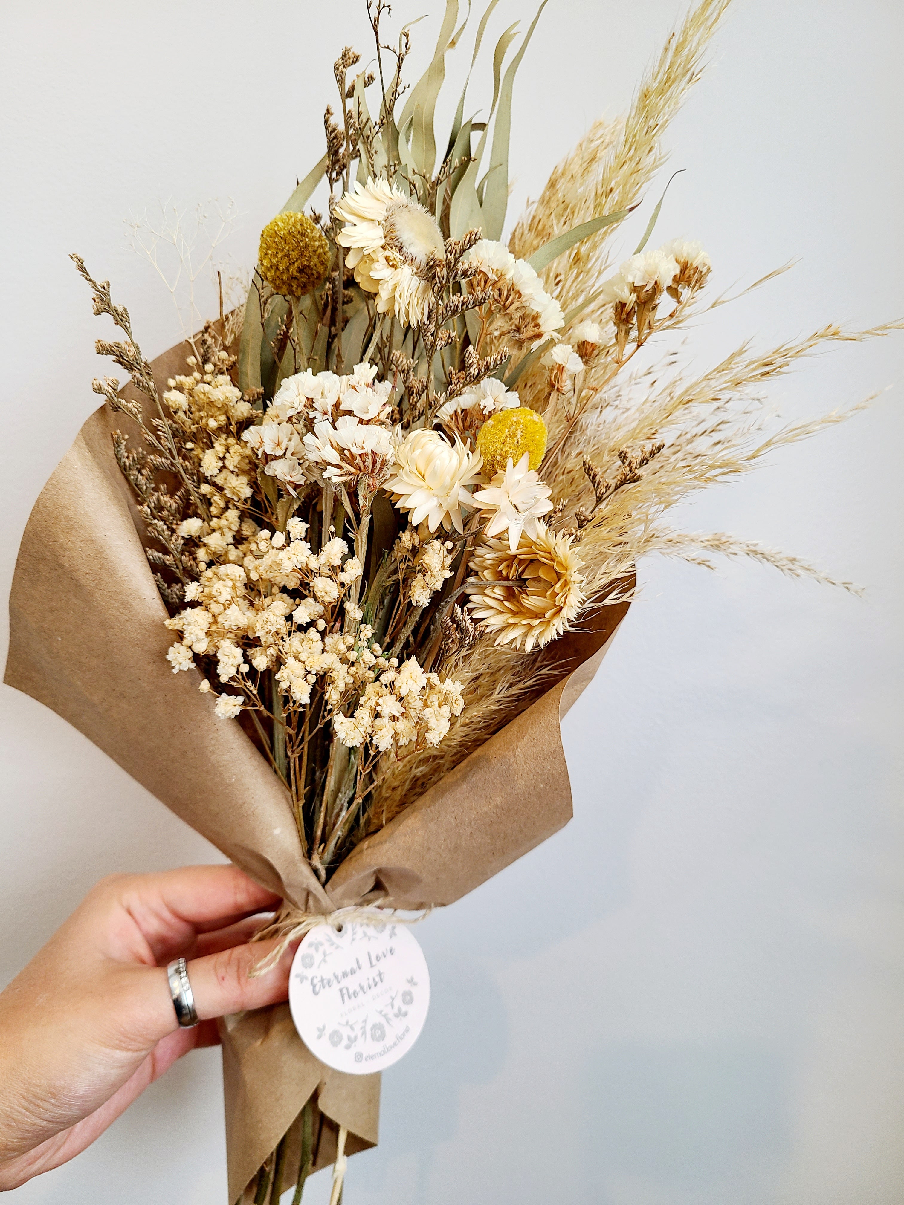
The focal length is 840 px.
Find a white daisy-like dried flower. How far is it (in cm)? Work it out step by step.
Location: (389, 246)
Opposite edges: (368, 180), (417, 324)
Apparent size = √((417 - 368)² + (324 - 180)²) = 152 px
Actual size ≈ 4.5 cm
Distance = focal length · actual size / apparent size = 840 · 4.5 / 152 = 24.9 cm
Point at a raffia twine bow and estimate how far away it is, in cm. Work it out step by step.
Location: (309, 921)
Opposite edges: (253, 940), (432, 909)
Apparent size = √((432 - 253)² + (940 - 909)²) = 182 px
Actual size ≈ 6.9 cm
Distance = focal length · actual size / apparent size = 840 · 6.9 / 182 = 31.8 cm
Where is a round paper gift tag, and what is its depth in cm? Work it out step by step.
Location: (359, 994)
Opposite edges: (353, 1074), (364, 924)
Apparent size = √((364 - 353)² + (1074 - 924)²) = 150 px
Actual size ≈ 5.7 cm
Distance = focal length · actual size / apparent size = 840 · 5.7 / 150 = 31.9 cm
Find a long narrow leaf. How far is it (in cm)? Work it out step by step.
Location: (468, 184)
Opposite edges: (458, 238), (516, 21)
Apparent size = √((516 - 458)² + (238 - 21)²) = 225 px
Actual size ≈ 7.3 cm
Distance = focal length · actual size / apparent size = 840 · 7.3 / 225 = 27.3 cm
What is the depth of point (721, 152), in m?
0.399
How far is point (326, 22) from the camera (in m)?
0.368
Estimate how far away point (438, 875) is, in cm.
30.5
